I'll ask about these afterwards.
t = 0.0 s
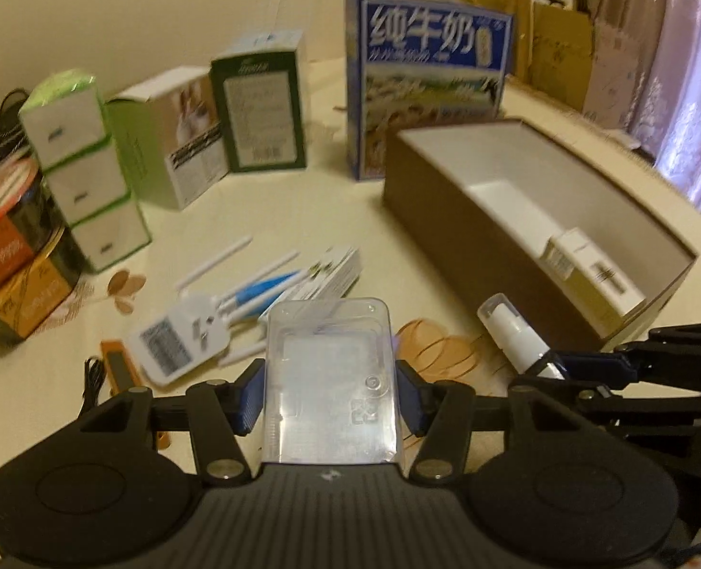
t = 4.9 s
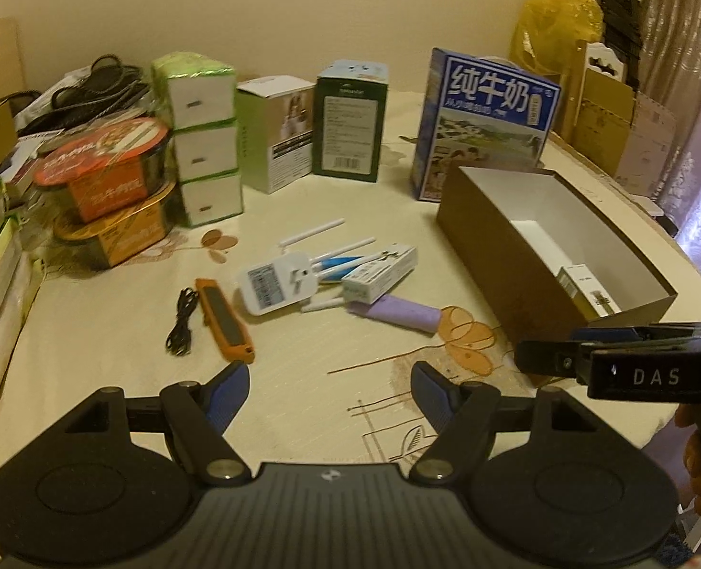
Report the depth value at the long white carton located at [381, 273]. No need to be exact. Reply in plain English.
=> The camera is 42 centimeters from the long white carton located at [381, 273].
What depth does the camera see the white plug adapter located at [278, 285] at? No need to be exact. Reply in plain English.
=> 40 centimeters, roughly.
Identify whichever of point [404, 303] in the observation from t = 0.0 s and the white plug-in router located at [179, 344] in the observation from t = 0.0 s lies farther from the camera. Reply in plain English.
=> Point [404, 303] in the observation from t = 0.0 s, by depth.
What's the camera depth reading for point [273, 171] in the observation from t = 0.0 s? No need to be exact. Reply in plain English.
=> Approximately 56 centimeters.
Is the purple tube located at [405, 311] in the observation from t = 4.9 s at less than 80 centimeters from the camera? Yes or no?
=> yes
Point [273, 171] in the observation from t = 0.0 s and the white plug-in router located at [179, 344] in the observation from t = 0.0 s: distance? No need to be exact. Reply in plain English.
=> About 36 centimeters, straight-line.
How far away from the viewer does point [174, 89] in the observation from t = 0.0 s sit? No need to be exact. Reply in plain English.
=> 38 centimeters, roughly.
